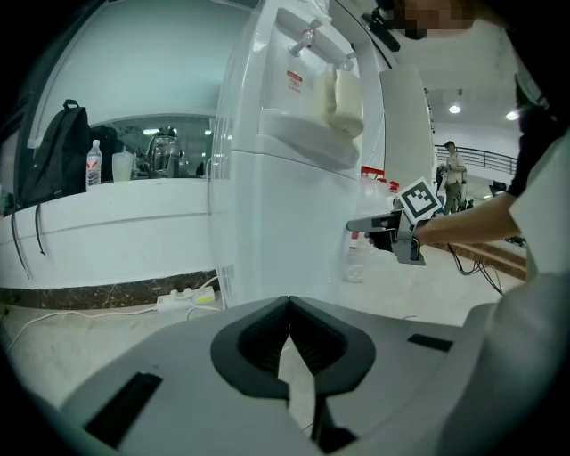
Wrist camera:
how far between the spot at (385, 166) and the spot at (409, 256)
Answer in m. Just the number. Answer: 1.206
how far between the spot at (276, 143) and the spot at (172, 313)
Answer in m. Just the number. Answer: 0.509
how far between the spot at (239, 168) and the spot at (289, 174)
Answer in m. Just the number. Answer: 0.069
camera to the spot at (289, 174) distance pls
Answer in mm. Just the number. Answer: 175
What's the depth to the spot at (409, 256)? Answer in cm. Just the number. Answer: 20.3
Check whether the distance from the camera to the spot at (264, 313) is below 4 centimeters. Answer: No
